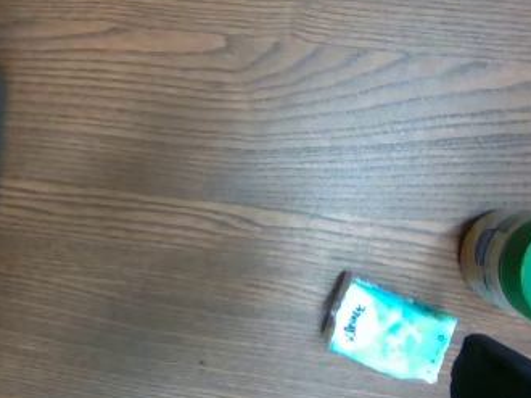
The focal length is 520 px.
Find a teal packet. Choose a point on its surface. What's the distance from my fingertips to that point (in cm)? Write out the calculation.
Where the fingertips would meet: at (199, 356), depth: about 9.5 cm
Teal packet: at (386, 331), depth: about 34.3 cm
Ahead = object depth - fingertip depth = 34.3 - 9.5 = 24.8 cm
Right of the fingertips: about 12.1 cm
Down from the fingertips: about 7.2 cm
Straight-line distance = sqrt(ahead^2 + right^2 + down^2) = sqrt(24.8^2 + 12.1^2 + 7.2^2) = 28.5 cm
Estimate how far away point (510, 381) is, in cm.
7.8
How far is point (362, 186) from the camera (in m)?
0.374
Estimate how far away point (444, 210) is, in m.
0.369
